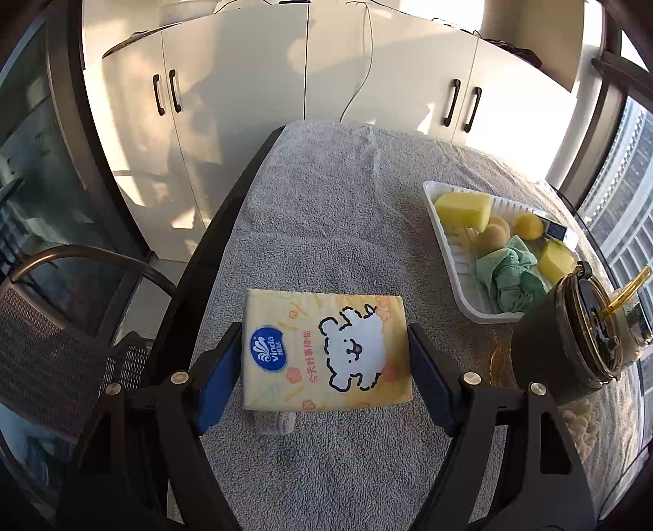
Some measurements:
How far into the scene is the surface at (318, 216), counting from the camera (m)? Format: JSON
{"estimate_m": 0.278}
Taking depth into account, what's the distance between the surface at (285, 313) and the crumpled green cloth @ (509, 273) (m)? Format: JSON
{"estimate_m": 0.209}
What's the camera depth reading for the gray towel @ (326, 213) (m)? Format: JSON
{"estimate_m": 0.284}
